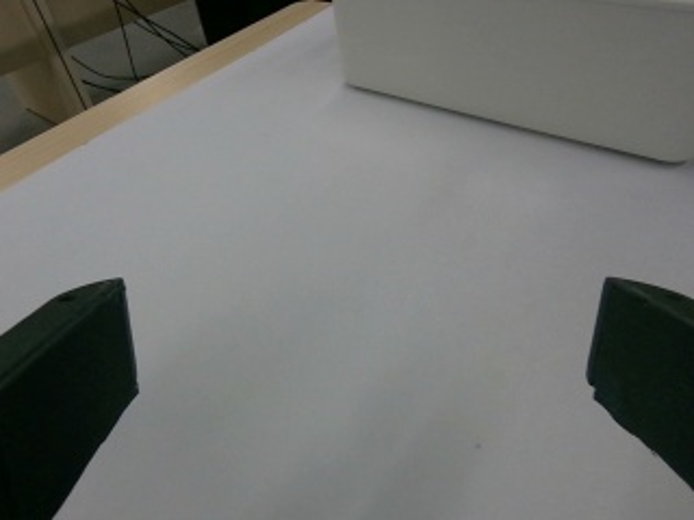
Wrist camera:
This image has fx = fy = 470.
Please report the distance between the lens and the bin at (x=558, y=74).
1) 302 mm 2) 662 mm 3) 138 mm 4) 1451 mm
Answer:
1
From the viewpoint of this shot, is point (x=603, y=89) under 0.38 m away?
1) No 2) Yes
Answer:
2
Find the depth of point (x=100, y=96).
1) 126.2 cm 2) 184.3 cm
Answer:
2
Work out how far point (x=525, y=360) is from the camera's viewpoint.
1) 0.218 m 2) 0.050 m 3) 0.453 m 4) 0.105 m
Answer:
1
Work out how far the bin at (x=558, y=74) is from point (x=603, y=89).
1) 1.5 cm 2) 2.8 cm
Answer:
2
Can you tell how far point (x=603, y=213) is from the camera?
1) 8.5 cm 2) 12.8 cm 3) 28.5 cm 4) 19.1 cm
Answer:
3
